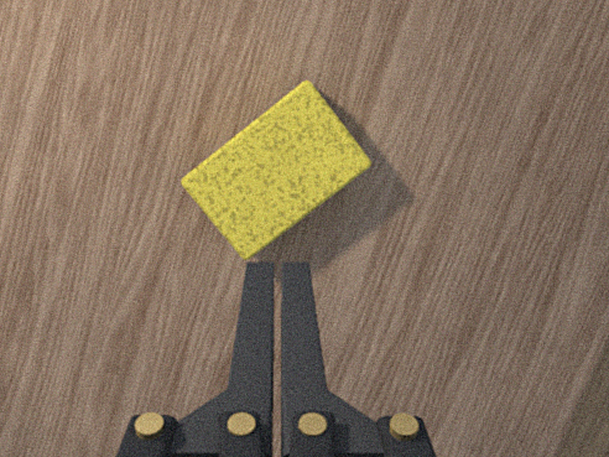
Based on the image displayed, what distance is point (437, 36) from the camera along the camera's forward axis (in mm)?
475

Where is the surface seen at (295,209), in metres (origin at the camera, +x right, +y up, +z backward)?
(-0.006, 0.012, -0.463)

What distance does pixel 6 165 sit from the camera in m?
0.489

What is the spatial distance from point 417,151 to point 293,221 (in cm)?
10.2

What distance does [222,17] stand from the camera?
470 mm

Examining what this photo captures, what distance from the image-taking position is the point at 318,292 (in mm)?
510

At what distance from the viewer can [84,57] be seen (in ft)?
1.557

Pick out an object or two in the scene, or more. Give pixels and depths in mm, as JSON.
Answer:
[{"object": "sponge", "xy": [276, 171], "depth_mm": 458}]

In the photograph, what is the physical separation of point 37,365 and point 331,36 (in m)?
0.320

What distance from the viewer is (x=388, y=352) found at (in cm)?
52.0

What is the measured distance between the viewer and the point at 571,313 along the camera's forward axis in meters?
0.515

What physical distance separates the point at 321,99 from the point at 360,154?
0.142ft

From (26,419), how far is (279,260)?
22.8cm

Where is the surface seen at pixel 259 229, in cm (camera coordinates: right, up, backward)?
(-3.0, -0.1, -46.5)

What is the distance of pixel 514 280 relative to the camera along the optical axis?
1.673ft
